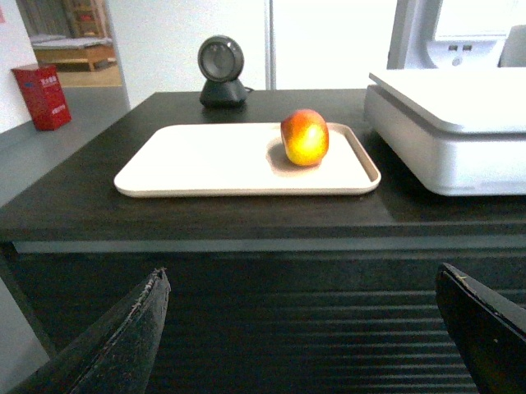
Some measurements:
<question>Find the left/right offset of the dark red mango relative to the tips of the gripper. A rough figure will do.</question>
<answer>Right 35 millimeters</answer>
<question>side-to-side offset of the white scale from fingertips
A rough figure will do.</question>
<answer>Right 155 millimeters</answer>
